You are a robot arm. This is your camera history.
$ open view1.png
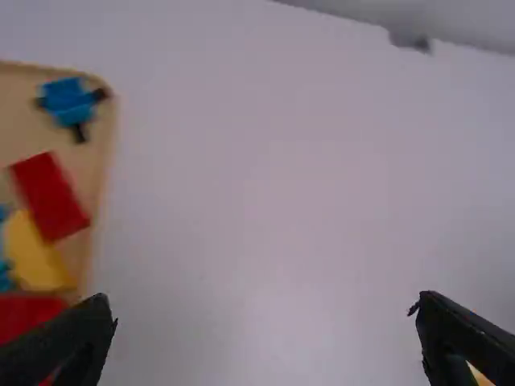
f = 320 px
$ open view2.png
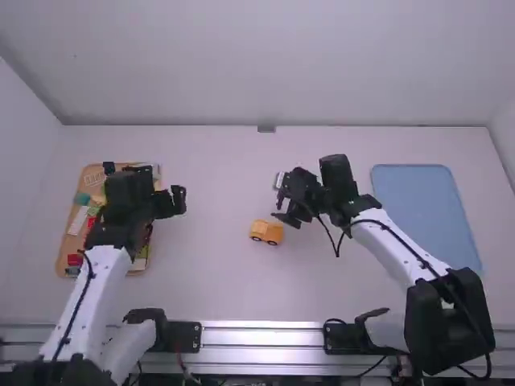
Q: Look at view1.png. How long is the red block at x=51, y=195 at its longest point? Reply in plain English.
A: I'd say 67 millimetres.
